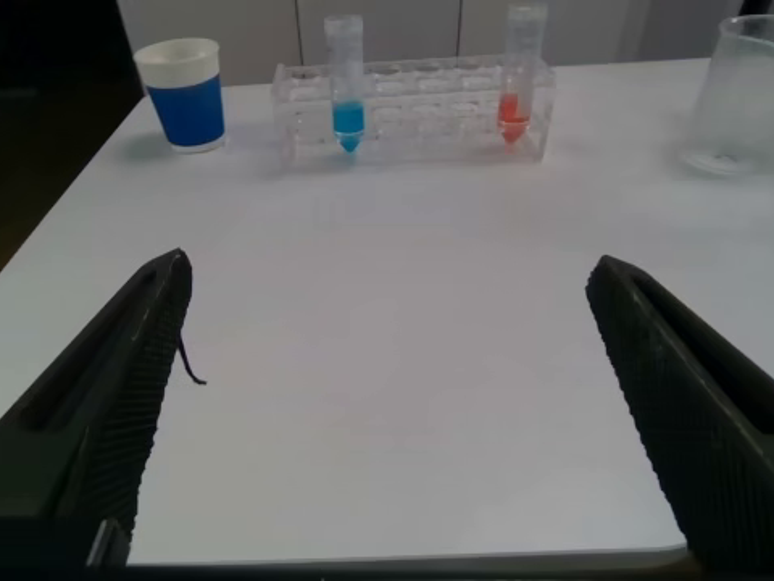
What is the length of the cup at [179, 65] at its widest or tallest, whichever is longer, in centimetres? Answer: 10.6 centimeters
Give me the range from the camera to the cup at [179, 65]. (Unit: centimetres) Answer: 45.7 centimeters
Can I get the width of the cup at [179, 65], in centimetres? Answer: 6.2 centimeters
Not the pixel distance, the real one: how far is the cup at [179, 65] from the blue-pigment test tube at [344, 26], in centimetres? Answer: 15.2 centimeters
